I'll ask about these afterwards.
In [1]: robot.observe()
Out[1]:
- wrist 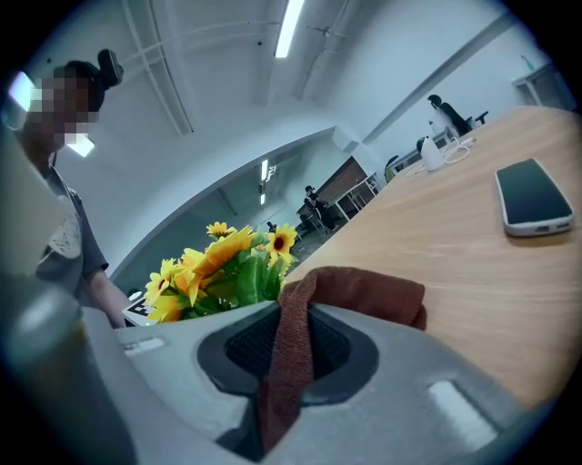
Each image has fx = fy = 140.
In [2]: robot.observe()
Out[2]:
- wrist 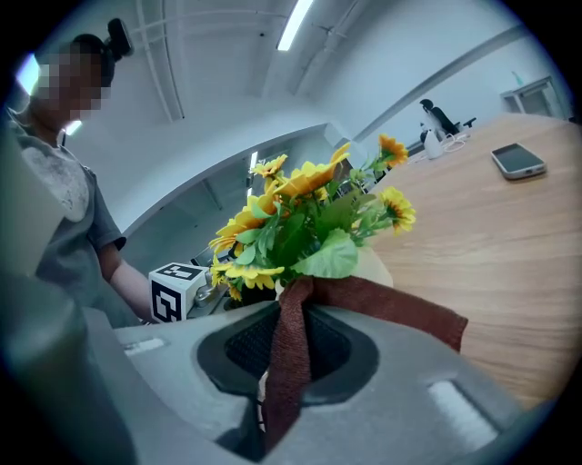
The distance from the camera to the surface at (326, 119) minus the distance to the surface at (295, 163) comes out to -1.98m.
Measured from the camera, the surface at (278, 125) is 2.13m away.
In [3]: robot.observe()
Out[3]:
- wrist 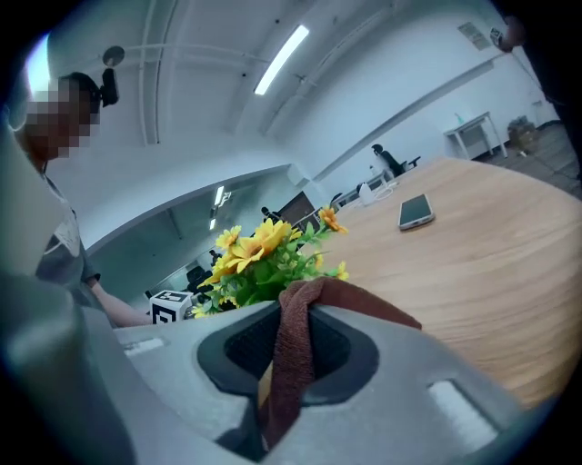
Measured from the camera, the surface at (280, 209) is 4.78m away.
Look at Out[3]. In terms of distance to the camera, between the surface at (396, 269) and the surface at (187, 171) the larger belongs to the surface at (187, 171).
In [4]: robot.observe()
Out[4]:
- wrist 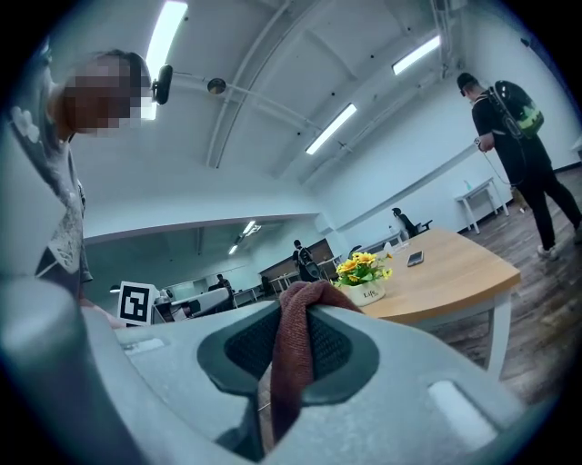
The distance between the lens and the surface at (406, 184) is 2.47m.
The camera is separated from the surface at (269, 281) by 5.34m.
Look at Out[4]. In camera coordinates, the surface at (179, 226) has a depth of 1.73m.
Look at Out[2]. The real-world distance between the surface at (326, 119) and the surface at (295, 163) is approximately 2.10m.
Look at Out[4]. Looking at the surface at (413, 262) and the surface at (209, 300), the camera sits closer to the surface at (209, 300).
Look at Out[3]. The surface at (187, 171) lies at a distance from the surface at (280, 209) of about 3.23m.
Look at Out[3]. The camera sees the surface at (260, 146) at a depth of 2.85m.
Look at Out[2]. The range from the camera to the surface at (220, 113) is 1.77m.
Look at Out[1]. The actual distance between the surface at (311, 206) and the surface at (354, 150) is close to 1.94m.
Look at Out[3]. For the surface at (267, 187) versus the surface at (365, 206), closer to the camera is the surface at (365, 206).
